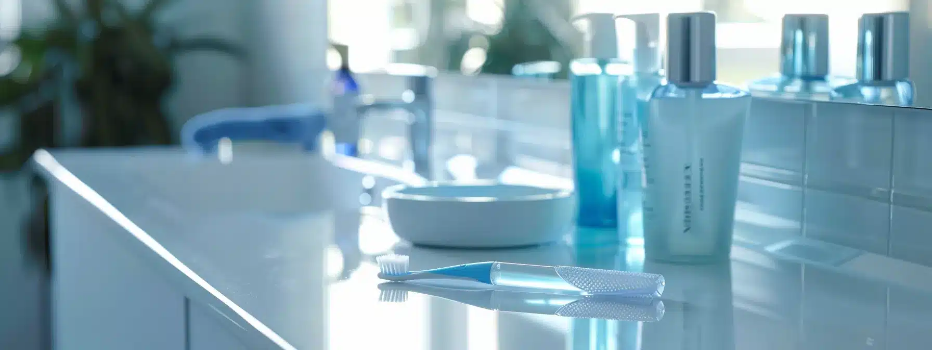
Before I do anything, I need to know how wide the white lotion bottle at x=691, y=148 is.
6.6 cm
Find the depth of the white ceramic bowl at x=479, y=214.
105.9 cm
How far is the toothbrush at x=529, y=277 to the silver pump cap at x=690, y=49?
19.8 cm
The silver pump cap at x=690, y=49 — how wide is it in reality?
3.3 cm
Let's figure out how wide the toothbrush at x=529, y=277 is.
1.2 cm
